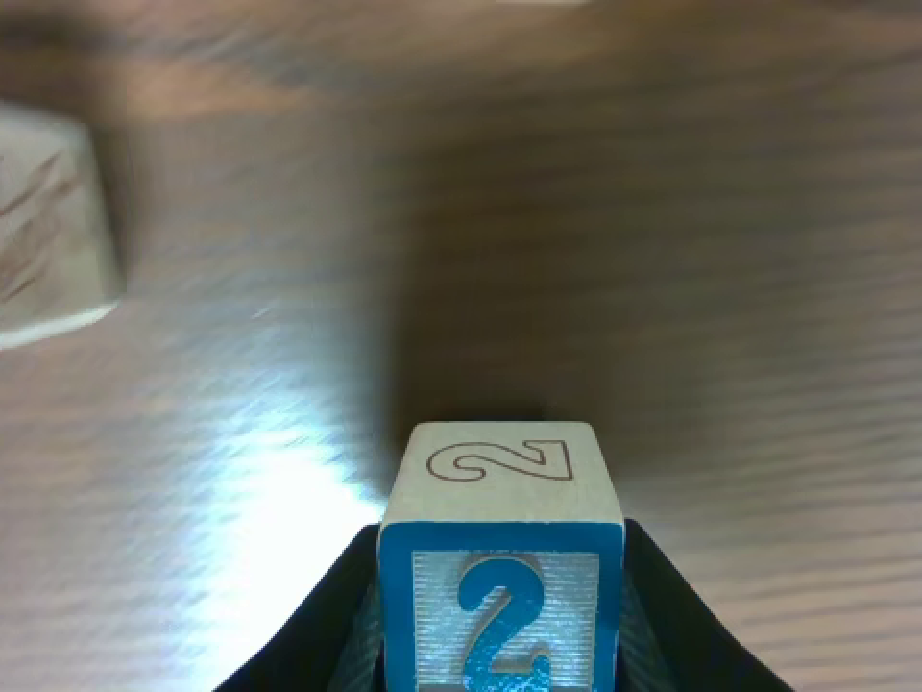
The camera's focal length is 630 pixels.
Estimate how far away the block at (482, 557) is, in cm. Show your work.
Actual size: about 2.8 cm
Opposite edges: (379, 557), (621, 557)
Size in the image = 621 - 379 = 242 px
Distance = focal length * actual size / size in the image = 630 * 2.8 / 242 = 7.3 cm
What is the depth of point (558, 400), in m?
0.106
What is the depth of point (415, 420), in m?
0.107
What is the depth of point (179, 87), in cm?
9.6
